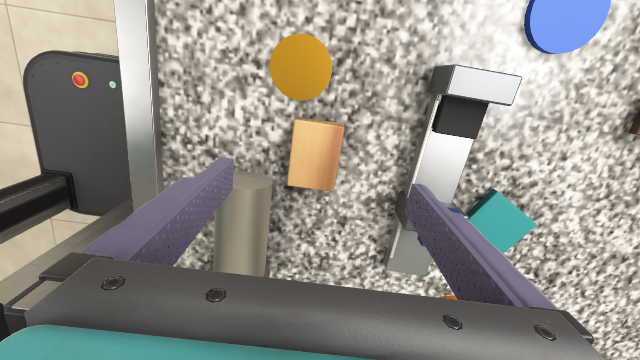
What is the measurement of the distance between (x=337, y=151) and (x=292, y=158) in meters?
0.046

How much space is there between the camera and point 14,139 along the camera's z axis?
122.5cm

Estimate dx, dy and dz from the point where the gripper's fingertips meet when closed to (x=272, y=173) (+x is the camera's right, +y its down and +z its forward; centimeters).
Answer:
(-5.4, -1.2, 10.6)

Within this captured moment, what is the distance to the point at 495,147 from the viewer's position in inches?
11.88

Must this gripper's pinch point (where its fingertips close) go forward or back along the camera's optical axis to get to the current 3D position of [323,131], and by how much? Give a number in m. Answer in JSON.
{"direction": "forward", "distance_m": 0.069}

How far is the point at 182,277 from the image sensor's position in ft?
0.236

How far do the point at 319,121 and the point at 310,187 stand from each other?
0.225 feet

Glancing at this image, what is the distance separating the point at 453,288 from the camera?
0.135 meters

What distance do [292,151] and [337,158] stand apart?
4.6cm

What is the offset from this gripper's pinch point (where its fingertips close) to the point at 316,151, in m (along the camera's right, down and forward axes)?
(-0.005, -0.033, 0.076)

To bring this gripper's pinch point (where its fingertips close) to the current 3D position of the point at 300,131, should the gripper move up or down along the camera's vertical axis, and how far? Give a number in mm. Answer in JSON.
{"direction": "up", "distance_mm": 52}

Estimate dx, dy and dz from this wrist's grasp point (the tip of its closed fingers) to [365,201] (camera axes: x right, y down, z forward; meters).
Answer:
(0.051, 0.020, 0.117)

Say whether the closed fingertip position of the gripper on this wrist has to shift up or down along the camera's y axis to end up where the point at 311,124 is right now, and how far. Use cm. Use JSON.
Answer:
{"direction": "up", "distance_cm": 5.8}

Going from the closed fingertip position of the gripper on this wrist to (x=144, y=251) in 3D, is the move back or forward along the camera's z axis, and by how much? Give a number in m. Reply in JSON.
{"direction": "back", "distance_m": 0.109}

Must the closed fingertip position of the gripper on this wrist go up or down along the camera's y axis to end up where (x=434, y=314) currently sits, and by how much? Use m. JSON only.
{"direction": "down", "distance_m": 0.030}

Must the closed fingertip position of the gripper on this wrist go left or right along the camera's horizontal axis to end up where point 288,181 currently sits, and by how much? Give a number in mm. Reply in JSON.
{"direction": "left", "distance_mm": 34}

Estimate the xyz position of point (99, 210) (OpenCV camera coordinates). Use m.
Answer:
(-0.805, 0.111, 1.037)

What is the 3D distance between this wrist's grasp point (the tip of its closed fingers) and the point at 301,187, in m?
0.093

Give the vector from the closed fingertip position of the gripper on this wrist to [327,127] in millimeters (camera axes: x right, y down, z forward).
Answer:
(6, -56, 68)

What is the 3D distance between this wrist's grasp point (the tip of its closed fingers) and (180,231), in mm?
105
